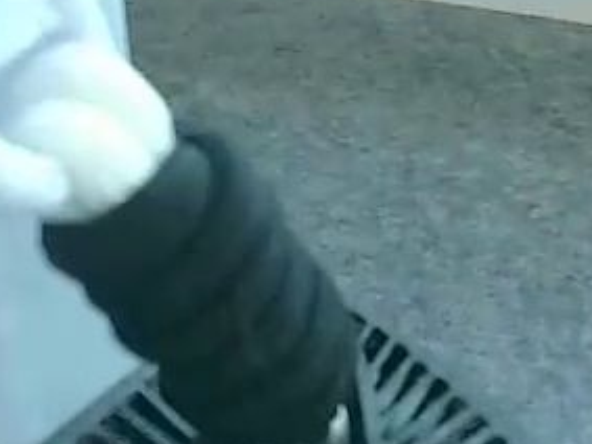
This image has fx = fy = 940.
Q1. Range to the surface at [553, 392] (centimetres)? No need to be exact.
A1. Estimated at 30 centimetres.

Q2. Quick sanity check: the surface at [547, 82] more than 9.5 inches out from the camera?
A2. Yes.

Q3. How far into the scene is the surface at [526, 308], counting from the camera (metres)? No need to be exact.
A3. Estimated at 0.33 metres.

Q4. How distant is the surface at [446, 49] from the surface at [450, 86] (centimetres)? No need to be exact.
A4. Roughly 3 centimetres.

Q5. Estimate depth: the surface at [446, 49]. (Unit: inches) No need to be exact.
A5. 18 inches from the camera.

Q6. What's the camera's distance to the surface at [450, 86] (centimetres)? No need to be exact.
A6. 43 centimetres or so.

